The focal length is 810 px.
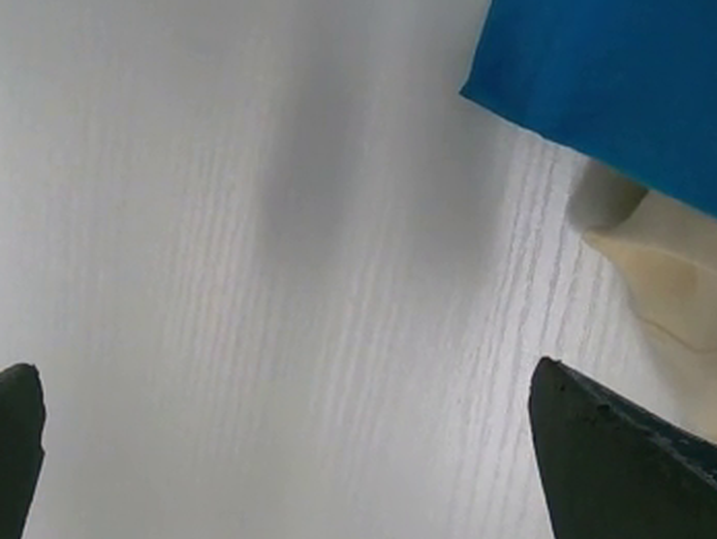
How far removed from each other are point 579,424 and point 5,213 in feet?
0.64

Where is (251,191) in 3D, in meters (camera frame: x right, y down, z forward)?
(-0.033, -0.024, 0.244)

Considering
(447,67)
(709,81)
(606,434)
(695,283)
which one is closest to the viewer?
(606,434)

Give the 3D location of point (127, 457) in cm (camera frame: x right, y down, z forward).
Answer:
(-7.8, 6.3, 26.8)

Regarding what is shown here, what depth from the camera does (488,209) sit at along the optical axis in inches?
9.51

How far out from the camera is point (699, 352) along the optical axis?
0.20 metres

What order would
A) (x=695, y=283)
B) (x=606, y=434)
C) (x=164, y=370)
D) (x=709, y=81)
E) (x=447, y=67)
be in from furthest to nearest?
1. (x=164, y=370)
2. (x=447, y=67)
3. (x=695, y=283)
4. (x=709, y=81)
5. (x=606, y=434)

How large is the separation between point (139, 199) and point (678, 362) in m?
0.16

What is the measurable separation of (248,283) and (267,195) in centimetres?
2.9

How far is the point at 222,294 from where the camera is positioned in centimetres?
25.2

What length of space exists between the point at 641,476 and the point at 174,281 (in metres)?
0.18

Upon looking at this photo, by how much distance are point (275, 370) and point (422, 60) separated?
105 mm

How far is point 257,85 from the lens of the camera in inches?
9.28

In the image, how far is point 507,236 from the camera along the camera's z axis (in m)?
0.24

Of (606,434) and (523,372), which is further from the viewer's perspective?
(523,372)

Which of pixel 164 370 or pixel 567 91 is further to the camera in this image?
pixel 164 370

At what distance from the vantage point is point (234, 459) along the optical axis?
10.47 inches

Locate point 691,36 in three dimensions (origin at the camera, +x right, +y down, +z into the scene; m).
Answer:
(0.076, -0.053, 0.189)

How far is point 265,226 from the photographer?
24.6 cm

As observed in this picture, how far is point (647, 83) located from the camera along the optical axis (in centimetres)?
20.0

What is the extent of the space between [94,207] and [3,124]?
0.04 meters

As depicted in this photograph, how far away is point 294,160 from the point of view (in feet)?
0.79
